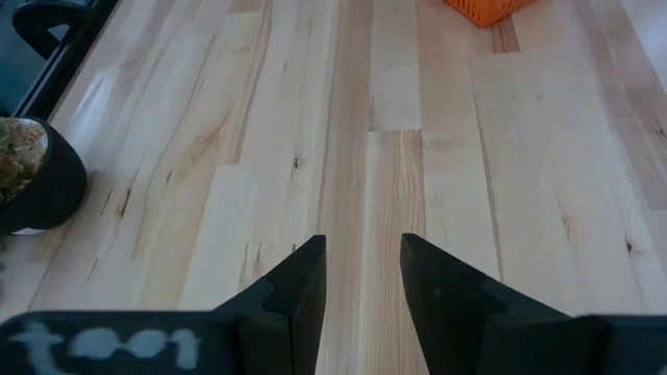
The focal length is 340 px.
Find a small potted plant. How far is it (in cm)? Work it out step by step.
Pixel: (43, 171)
Edges: (43, 121), (43, 229)
Size in pixels = 229 - 121 = 108 px
True size ≈ 8.9 cm
Depth = focal length * true size / size in pixels = 340 * 8.9 / 108 = 28.0 cm
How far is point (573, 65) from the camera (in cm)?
27.6
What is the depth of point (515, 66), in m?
0.286
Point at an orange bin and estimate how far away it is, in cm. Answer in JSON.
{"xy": [483, 16], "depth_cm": 30.1}
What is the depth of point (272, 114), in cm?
31.2
